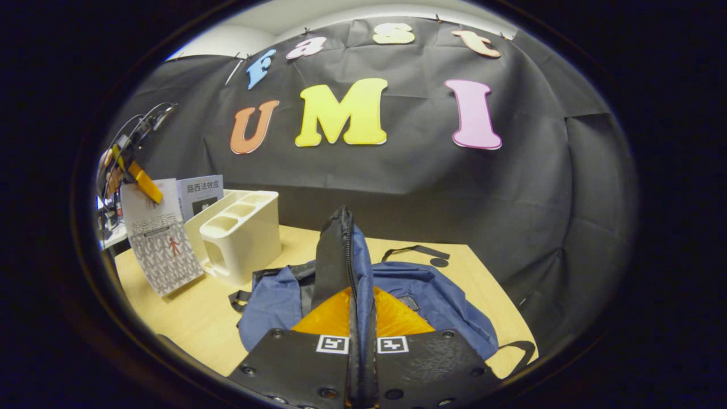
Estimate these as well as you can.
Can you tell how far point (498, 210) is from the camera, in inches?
20.6 inches
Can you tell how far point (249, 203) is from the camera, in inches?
17.0 inches
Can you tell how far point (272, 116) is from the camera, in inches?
26.3 inches
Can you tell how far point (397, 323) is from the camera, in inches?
3.4 inches
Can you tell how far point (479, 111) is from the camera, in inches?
17.2 inches
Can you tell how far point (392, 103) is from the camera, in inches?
21.1 inches
